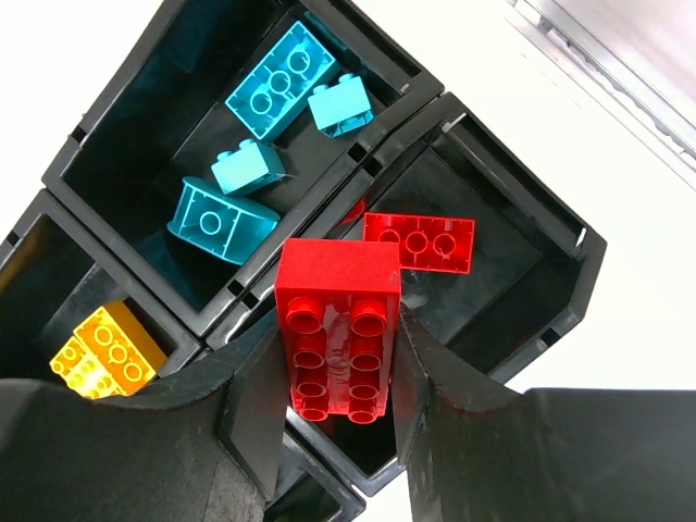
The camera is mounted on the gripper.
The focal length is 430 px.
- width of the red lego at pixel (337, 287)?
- Approx. 3.2cm
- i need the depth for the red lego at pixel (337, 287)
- Approx. 10.5cm
